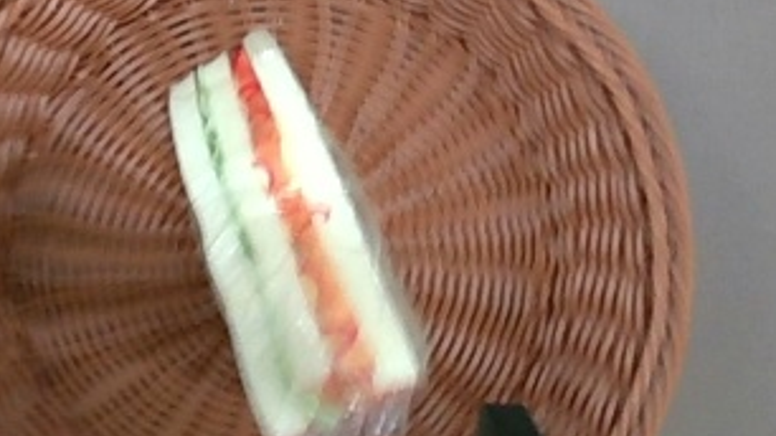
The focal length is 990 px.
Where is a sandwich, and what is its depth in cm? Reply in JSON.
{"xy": [280, 242], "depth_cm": 31.1}
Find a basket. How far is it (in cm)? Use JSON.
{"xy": [21, 320], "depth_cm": 39.4}
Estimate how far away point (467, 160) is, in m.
0.387
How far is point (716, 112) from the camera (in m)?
0.407
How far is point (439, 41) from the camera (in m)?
0.388
